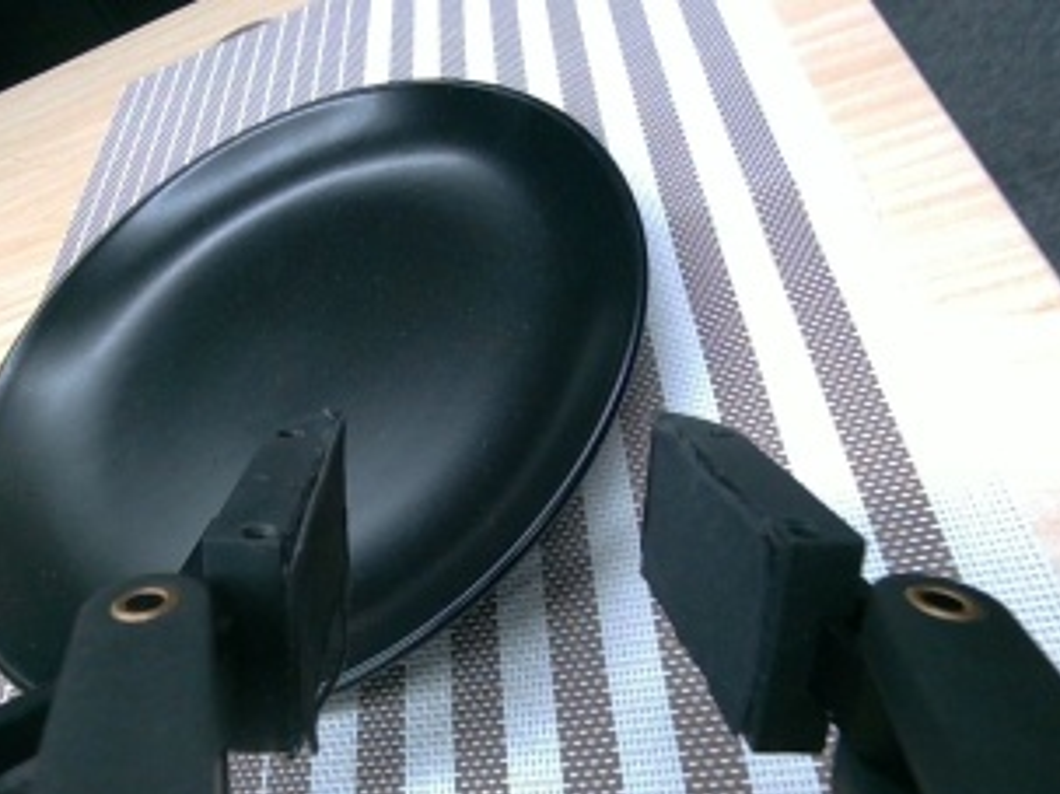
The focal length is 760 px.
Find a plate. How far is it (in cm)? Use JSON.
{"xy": [379, 271], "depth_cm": 24.3}
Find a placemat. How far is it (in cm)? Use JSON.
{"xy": [540, 729], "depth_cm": 15.5}
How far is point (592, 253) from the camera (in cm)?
19.4
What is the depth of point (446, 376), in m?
0.210
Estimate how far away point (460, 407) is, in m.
0.202
